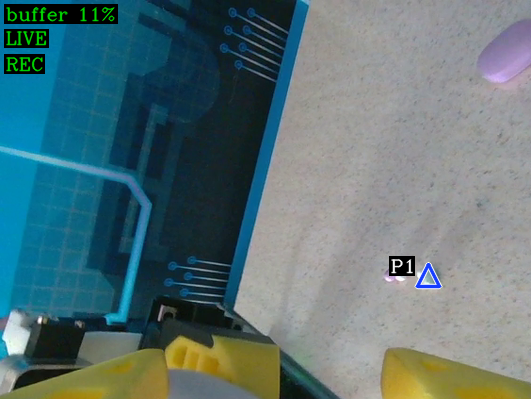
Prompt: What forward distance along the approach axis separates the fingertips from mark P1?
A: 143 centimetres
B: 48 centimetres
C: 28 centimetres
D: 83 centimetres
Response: C

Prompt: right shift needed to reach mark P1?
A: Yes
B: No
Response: A

